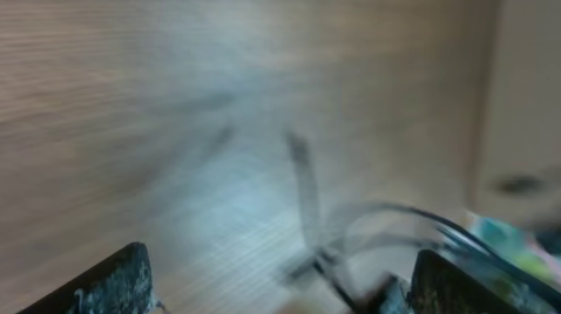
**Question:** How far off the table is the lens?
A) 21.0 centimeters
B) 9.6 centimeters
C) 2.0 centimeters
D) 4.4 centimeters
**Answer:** A)

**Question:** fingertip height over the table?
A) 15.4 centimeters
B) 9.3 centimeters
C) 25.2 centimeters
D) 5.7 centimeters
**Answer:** A)

